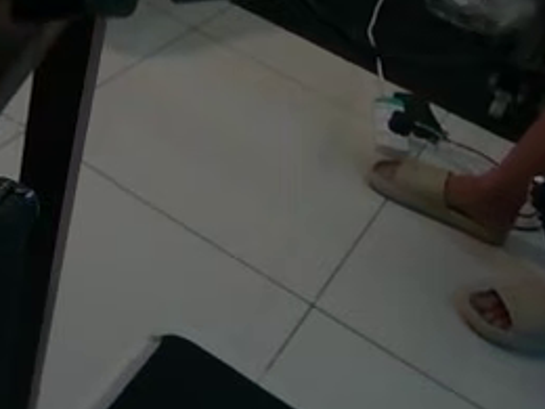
How far away does the point at (7, 309) sit from the point where this was shot? 0.10 m.
Compare the depth of the point at (250, 254) and the point at (367, 183). Which is farther? The point at (367, 183).
Which sits closer to the camera, the point at (462, 235) or the point at (225, 246), in this frame? The point at (225, 246).
Of the two, the point at (332, 391) and the point at (487, 292), which one is farther back? The point at (487, 292).
Please give distance of the point at (332, 391) from the point at (487, 292). 0.37 m.
